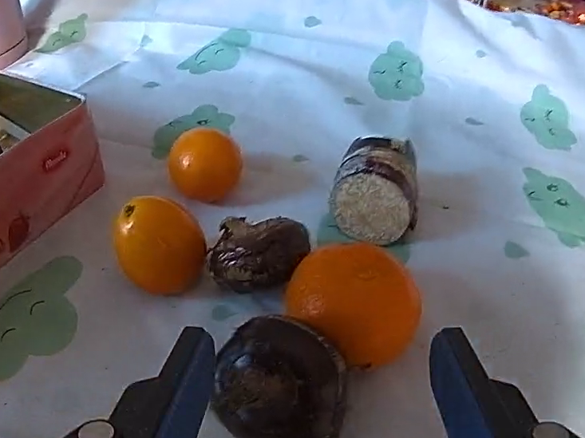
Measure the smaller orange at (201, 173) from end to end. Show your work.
Actual span ≈ 3.4 cm
Endpoints: (193, 199), (216, 130)
Span in the image = √((216 − 193)² + (199 − 130)²) = 73 px
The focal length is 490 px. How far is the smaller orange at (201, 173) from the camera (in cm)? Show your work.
Distance = focal length × actual span / span in the image = 490 × 3.4 / 73 = 22.8 cm
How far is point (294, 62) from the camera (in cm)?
36.5
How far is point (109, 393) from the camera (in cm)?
15.1
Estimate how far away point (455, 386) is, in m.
0.096
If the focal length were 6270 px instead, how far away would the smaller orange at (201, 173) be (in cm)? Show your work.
Distance = focal length × actual span / span in the image = 6270 × 3.4 / 73 = 292.0 cm
